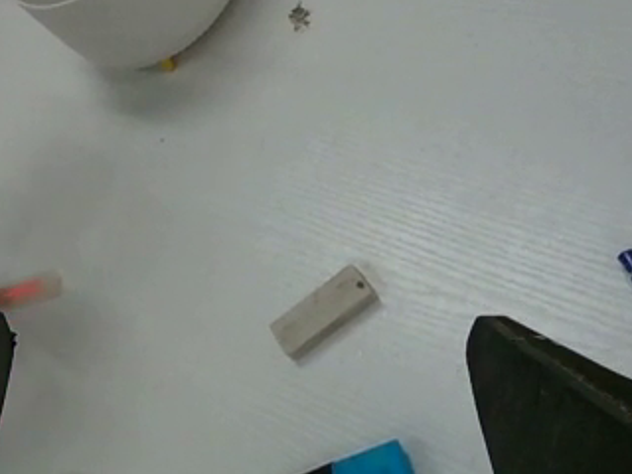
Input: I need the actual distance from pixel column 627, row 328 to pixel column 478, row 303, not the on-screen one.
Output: roughly 0.063 m
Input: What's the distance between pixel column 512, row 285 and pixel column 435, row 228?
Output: roughly 0.049 m
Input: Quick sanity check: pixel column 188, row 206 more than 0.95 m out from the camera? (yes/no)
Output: no
